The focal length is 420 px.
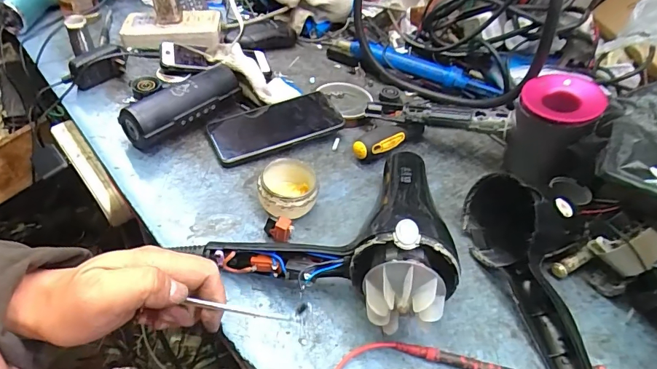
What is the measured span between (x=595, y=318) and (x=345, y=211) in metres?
0.248

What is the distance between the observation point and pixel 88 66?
532 mm

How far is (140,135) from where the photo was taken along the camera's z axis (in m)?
0.466

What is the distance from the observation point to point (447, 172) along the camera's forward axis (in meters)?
0.529

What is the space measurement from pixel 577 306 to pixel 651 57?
0.309 metres

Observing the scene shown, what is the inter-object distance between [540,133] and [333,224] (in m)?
0.240

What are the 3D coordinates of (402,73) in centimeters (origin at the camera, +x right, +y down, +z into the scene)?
(11.0, -16.9, 65.8)

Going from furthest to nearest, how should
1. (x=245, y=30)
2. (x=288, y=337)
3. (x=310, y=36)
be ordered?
(x=310, y=36) → (x=245, y=30) → (x=288, y=337)

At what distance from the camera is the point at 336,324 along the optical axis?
1.195ft

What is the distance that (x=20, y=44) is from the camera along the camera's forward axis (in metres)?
0.609

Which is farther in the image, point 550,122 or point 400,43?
point 400,43

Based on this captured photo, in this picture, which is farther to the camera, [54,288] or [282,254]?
[282,254]

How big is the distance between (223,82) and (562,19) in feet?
1.489

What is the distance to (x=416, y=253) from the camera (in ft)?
1.116

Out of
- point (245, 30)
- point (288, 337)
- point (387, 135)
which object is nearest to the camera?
point (288, 337)

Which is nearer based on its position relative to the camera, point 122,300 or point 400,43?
point 122,300

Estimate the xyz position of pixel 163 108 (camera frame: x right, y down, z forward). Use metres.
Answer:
(-0.196, -0.090, 0.482)

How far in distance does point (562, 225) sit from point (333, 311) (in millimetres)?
231

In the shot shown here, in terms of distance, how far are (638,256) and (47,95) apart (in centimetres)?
75.7

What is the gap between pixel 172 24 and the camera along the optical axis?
62.9cm

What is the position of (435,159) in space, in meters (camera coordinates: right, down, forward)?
(0.133, -0.032, 0.547)

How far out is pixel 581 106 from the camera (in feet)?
1.504

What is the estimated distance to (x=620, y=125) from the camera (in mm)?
422
